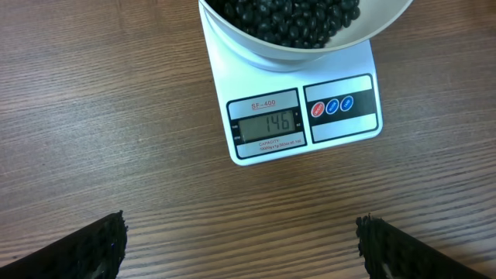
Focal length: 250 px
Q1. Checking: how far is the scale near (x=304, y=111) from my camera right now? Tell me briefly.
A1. Maybe 237 mm.

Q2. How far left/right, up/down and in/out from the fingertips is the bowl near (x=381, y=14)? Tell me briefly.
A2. 94 mm to the right, 75 mm up and 126 mm forward.

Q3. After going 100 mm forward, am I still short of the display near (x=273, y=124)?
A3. yes

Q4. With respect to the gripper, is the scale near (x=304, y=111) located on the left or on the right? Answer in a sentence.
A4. The answer is right.

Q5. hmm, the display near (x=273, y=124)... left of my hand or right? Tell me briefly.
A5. From what I can see, right.

